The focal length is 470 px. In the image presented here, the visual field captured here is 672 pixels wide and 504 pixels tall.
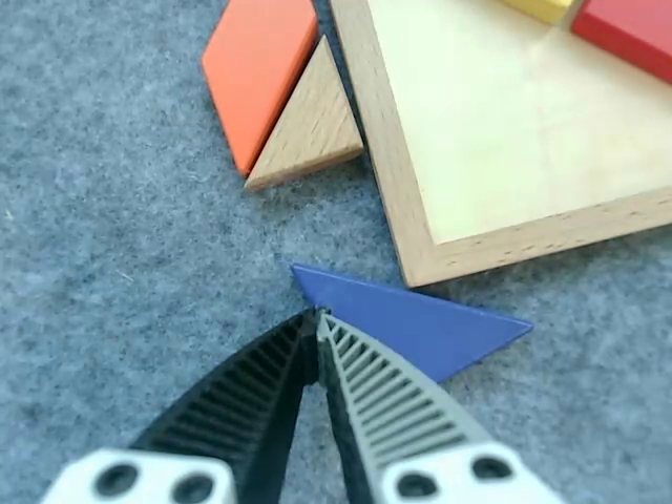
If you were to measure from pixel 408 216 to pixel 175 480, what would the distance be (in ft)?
0.265

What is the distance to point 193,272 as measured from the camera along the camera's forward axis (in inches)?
5.29

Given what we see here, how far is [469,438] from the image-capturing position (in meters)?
0.082

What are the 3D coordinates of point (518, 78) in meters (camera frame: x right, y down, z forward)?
(0.051, -0.048, 0.132)

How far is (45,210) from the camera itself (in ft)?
0.453

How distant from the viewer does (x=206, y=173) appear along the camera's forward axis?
137mm

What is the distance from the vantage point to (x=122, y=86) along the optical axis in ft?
0.460

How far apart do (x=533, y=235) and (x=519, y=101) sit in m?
0.039

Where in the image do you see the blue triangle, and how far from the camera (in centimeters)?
(420, 320), 12.1 centimeters

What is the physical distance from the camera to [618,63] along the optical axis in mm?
131

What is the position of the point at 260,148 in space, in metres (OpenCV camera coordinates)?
(-0.020, -0.028, 0.128)

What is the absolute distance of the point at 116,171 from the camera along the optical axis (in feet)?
0.453

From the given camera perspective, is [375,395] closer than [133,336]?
Yes

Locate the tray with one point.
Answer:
[391,158]

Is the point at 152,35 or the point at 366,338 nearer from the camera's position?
the point at 366,338

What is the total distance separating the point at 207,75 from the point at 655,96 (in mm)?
123

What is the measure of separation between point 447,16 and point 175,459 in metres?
0.129

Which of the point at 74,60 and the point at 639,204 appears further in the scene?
the point at 74,60

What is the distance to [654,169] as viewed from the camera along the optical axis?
12.8 cm
